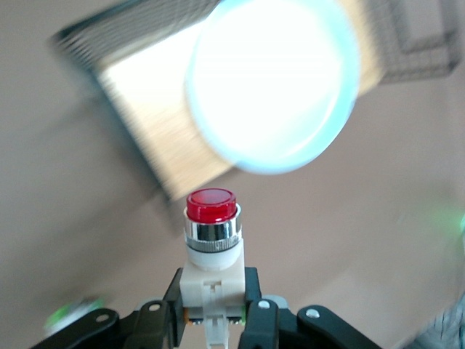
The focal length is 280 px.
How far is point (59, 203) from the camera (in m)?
0.417
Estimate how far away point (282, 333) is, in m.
0.106
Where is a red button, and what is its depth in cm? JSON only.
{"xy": [212, 205], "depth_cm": 12.6}
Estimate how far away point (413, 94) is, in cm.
57.4
